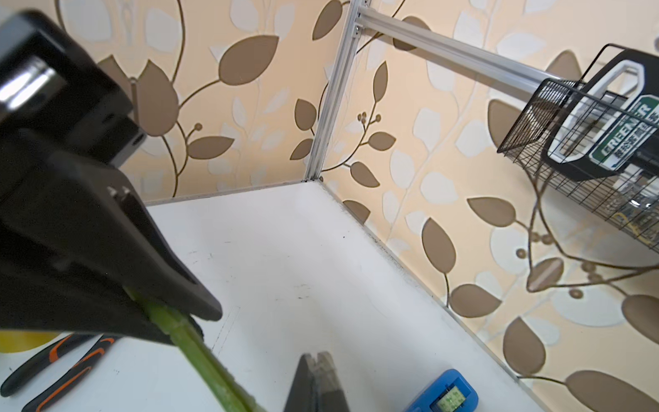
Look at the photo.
which one closer to camera, the surface at (569,324) or the surface at (621,215)?
surface at (621,215)
From the camera, how far is the surface at (395,347), in millimeters?
492
distance from the surface at (112,63) to the surface at (355,399), in millimeters?
660
Please report the distance between the lens and the surface at (336,265). Measure in millimeters.
608
Tell me the distance from the camera to the surface at (112,63). Measure in millimeters.
481
